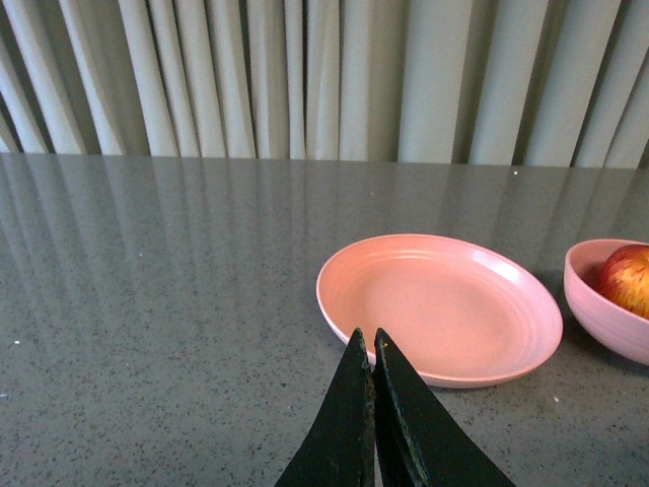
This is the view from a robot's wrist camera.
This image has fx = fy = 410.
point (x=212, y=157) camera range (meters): 0.74
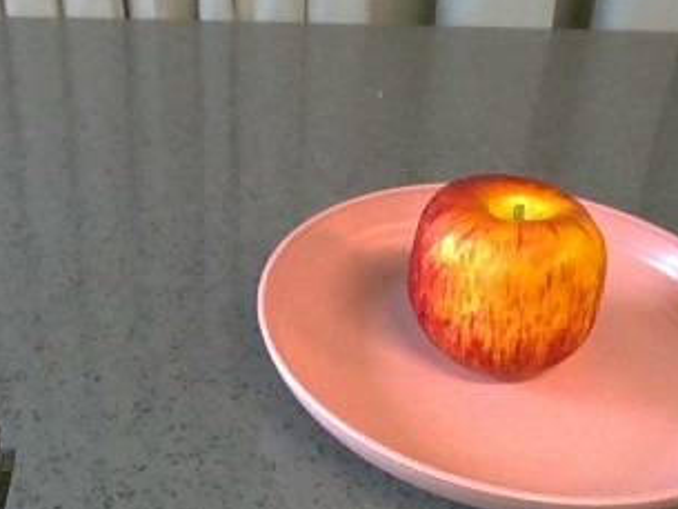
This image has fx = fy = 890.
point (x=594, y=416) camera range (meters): 0.33
